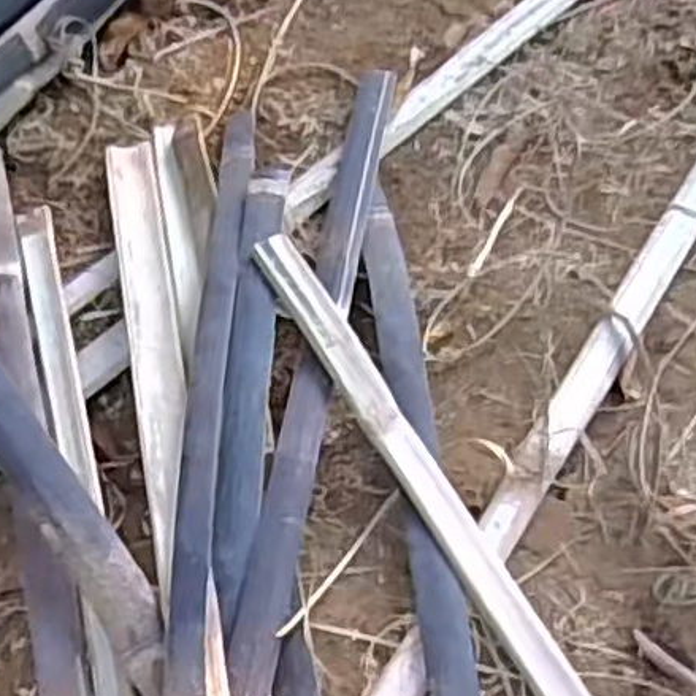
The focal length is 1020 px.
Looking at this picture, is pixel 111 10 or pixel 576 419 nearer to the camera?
pixel 576 419

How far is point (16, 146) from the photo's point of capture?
966 millimetres

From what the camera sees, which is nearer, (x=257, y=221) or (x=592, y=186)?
(x=257, y=221)

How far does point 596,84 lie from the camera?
98.0 cm

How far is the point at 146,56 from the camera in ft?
3.314

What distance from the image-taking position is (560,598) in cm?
70.2

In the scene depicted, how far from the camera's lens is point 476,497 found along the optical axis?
0.749 meters

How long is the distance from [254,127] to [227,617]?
18.76 inches

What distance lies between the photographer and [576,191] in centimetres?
91.9

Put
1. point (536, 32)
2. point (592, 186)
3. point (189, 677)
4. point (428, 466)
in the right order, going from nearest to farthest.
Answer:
point (189, 677)
point (428, 466)
point (592, 186)
point (536, 32)

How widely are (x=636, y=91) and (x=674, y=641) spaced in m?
0.528

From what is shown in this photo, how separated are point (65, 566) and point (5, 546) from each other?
11.0 centimetres

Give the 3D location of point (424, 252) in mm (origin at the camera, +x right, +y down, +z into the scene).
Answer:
(67, -82, 898)

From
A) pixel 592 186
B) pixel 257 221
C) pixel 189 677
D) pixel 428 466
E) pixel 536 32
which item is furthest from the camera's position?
pixel 536 32

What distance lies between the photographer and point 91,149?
963mm

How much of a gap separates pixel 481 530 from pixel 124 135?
50.1cm

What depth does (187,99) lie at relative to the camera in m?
0.977

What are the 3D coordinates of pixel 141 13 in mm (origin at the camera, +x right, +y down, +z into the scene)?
(-205, -331, 1042)

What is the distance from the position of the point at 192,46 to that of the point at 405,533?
55.4 centimetres

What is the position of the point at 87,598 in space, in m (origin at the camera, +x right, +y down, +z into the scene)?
(-0.177, 0.171, 0.685)

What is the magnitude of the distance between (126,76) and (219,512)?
0.492 m

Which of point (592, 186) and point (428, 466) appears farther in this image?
point (592, 186)

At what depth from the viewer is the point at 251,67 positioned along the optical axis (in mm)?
1008
